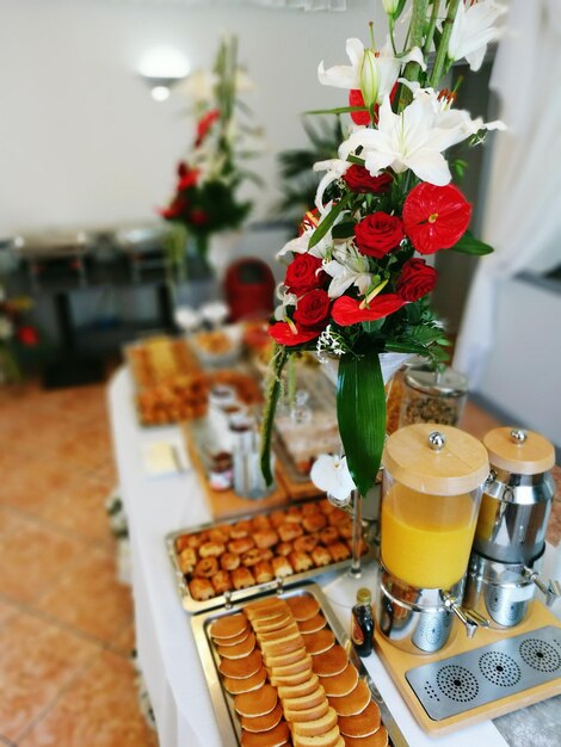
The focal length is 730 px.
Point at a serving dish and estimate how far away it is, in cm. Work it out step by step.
Location: (278, 550)
Edge pixels: (173, 569), (374, 548)
Size in the image = √((374 - 173)² + (569 - 548)²) = 202 px
Physical size ≈ 47.7 cm
Distance = focal length × physical size / size in the image = 730 × 47.7 / 202 = 172.4 cm
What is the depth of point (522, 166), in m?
3.175
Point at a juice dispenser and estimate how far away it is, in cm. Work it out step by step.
Location: (429, 533)
Edge pixels: (419, 653), (438, 426)
Size in the image = √((438 - 419)² + (653 - 426)²) = 228 px
Physical size ≈ 42.7 cm
Distance = focal length × physical size / size in the image = 730 × 42.7 / 228 = 136.7 cm
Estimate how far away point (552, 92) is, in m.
2.906
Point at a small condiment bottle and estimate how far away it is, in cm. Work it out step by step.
Location: (363, 623)
Edge pixels: (362, 655), (363, 587)
Size in the image = √((363 - 362)² + (655 - 587)²) = 68 px
Physical size ≈ 13.5 cm
Distance = focal length × physical size / size in the image = 730 × 13.5 / 68 = 144.9 cm
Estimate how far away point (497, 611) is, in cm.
147.7
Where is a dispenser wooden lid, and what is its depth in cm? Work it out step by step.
Location: (436, 460)
Edge pixels: (384, 450), (488, 469)
Size in the image = √((488 - 384)² + (469 - 450)²) = 106 px
Physical size ≈ 19.3 cm
Distance = focal length × physical size / size in the image = 730 × 19.3 / 106 = 132.9 cm
